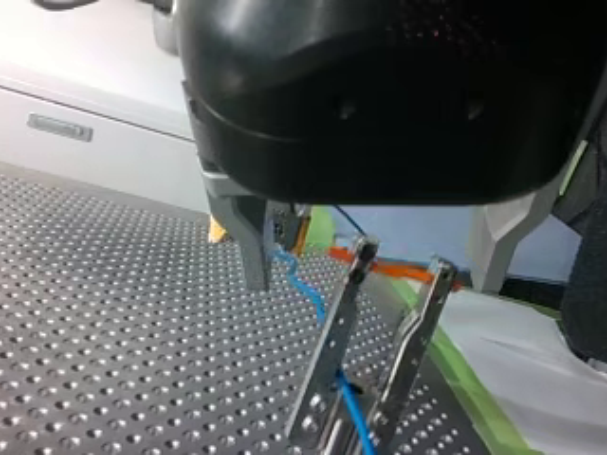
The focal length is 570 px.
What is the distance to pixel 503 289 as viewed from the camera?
0.911 meters

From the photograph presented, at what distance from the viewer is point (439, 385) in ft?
1.580

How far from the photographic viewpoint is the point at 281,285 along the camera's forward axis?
0.608 metres

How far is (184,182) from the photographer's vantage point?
4.050ft

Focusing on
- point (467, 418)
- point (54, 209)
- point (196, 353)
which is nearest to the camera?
point (196, 353)

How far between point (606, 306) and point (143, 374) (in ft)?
2.098

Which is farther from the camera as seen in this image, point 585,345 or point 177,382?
point 585,345

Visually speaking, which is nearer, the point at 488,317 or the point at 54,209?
the point at 54,209

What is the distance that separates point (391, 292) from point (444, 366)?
0.184 m

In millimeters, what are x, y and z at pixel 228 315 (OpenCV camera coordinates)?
(-64, 75, 493)

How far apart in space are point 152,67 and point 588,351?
96.2 cm

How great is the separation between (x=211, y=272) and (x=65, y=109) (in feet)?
2.419

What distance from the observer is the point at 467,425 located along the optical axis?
0.428 m

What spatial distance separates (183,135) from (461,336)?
782 millimetres

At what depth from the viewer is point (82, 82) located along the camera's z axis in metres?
1.175

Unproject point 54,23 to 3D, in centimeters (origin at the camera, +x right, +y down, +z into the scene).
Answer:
(-49.7, -40.7, 119.5)

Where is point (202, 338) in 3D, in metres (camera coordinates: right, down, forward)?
(-0.077, 0.084, 0.440)

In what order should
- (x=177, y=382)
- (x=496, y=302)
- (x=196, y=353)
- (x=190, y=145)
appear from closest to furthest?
(x=177, y=382) → (x=196, y=353) → (x=496, y=302) → (x=190, y=145)

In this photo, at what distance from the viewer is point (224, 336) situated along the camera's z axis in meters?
0.452

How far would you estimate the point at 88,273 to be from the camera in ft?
1.613

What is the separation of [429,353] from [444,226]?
1.755 feet

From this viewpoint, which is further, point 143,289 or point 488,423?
point 143,289

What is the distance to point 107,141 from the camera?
3.893 feet
